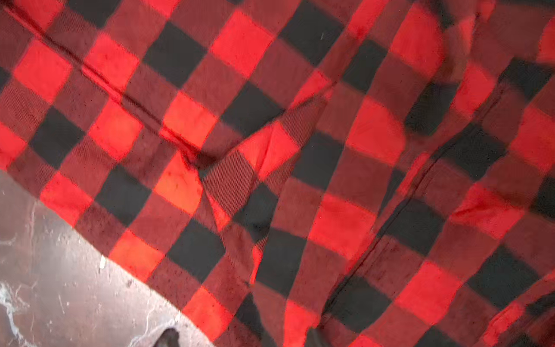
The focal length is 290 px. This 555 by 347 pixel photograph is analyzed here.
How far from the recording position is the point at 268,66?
0.242 metres

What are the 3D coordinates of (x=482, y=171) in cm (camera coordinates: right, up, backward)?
(16.0, 0.1, -25.7)

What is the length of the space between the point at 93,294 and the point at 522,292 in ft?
1.137

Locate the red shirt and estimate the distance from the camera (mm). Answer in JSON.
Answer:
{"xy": [238, 94], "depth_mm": 239}

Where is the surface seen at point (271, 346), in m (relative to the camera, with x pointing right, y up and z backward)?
(-0.006, -0.121, -0.217)

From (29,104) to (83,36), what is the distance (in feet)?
0.236

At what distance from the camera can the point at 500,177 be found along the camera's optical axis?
0.258 m

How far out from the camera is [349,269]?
248 millimetres

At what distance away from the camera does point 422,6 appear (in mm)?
240

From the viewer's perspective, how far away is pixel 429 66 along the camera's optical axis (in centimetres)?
24.4

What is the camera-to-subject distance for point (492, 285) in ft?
0.801

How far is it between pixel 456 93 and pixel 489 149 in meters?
0.050

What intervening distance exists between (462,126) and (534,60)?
0.066 m

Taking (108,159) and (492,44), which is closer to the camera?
(108,159)

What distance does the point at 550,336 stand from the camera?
251mm

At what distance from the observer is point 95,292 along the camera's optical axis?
240 millimetres
